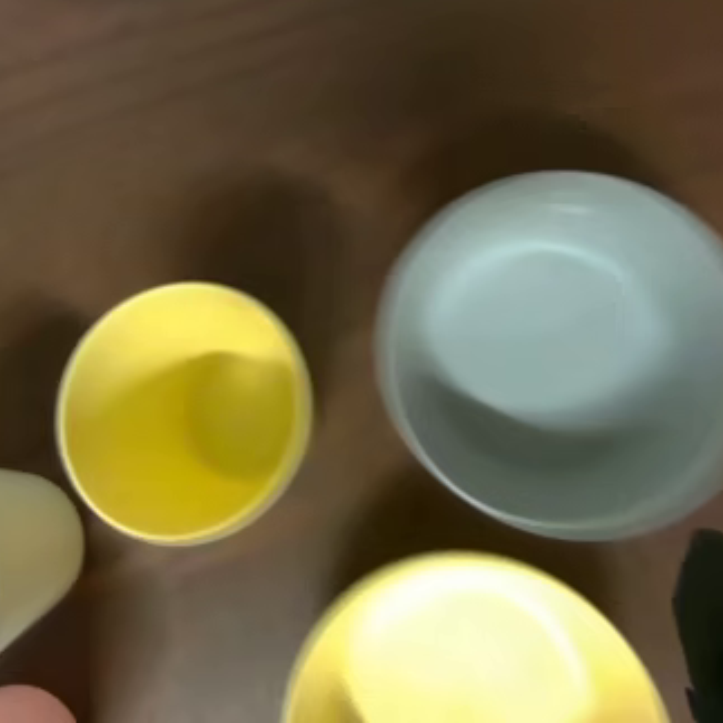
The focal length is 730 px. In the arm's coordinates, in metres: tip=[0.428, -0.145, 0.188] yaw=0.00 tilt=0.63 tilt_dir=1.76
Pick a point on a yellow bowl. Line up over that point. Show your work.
Yellow bowl: at (457, 641)
Spot straight below the gripper: (390, 500)
Gap right in the picture ≈ 0.025 m
Gap up in the picture ≈ -0.051 m
Picture right, in the arm's axes = (cos(yaw), sin(yaw)) = (cos(0.00), sin(0.00)) = (1.000, 0.000)
Picture up, in the arm's axes = (-sin(yaw), cos(yaw)) = (0.000, 1.000)
Move = gap right * picture right + gap up * picture up = 0.025 * (1.000, 0.000) + (-0.051) * (0.000, 1.000) = (0.025, -0.051) m
New position = tip + move = (0.428, -0.145) + (0.025, -0.051) = (0.453, -0.196) m
Length of the move = sqrt(0.025^2 + (-0.051)^2) = 0.057 m
Lined up already (within 0.02 m)? 0.057 >= 0.02, so no
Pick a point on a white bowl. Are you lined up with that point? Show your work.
White bowl: at (574, 327)
Spot straight below the gripper: (390, 500)
Gap right in the picture ≈ 0.073 m
Gap up in the picture ≈ 0.067 m
Picture right, in the arm's axes = (cos(yaw), sin(yaw)) = (cos(0.00), sin(0.00)) = (1.000, 0.000)
Picture up, in the arm's axes = (-sin(yaw), cos(yaw)) = (0.000, 1.000)
Move = gap right * picture right + gap up * picture up = 0.073 * (1.000, 0.000) + 0.067 * (0.000, 1.000) = (0.073, 0.067) m
New position = tip + move = (0.428, -0.145) + (0.073, 0.067) = (0.501, -0.078) m
Length of the move = sqrt(0.073^2 + 0.067^2) = 0.099 m
Lined up (within 0.02 m)? 0.099 >= 0.02, so no
